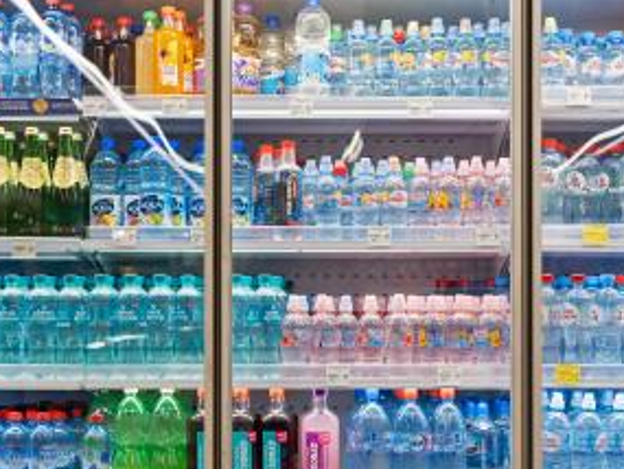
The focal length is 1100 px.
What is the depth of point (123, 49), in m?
3.078
